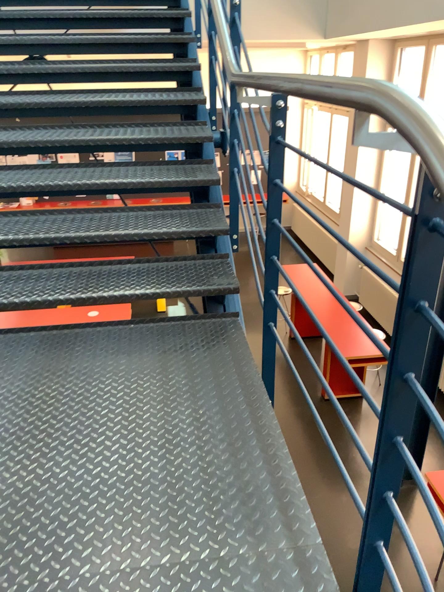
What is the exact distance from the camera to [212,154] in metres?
2.63

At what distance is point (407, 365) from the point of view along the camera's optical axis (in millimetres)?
831

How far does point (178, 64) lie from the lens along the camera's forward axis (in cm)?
312

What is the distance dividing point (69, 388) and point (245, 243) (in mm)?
934

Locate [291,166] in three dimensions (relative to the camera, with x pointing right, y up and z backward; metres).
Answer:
(0.19, 0.33, -1.33)

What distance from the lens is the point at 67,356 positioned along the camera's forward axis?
191 centimetres

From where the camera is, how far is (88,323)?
210 cm

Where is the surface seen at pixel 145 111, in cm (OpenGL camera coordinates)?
(-46, 109, -303)

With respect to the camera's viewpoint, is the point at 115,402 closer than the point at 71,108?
Yes

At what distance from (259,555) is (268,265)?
965mm

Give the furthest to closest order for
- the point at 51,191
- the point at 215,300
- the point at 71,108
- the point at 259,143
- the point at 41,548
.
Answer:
1. the point at 71,108
2. the point at 51,191
3. the point at 215,300
4. the point at 259,143
5. the point at 41,548

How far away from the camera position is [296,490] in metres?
1.29

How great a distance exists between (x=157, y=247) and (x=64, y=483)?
1.29 metres

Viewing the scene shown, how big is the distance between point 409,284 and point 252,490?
30.4 inches

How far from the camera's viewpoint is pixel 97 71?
10.5 ft

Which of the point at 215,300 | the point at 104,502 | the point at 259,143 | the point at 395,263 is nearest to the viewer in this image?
the point at 395,263

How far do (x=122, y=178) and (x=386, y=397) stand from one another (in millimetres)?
1958

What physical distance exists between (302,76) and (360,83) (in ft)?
0.78

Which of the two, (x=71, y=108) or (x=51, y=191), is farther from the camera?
(x=71, y=108)

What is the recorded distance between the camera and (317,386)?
1.35m

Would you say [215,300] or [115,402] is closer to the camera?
[115,402]

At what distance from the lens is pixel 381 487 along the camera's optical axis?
0.95 m

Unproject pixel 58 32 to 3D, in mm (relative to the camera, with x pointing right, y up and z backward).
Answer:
(-1123, 1769, -3406)
